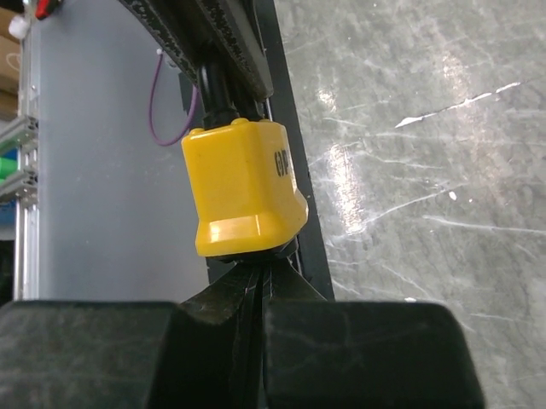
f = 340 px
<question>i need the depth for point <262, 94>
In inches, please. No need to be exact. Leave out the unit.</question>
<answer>4</answer>
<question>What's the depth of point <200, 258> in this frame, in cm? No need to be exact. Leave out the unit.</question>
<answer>43</answer>
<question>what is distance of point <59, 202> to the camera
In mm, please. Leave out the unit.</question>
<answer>601</answer>
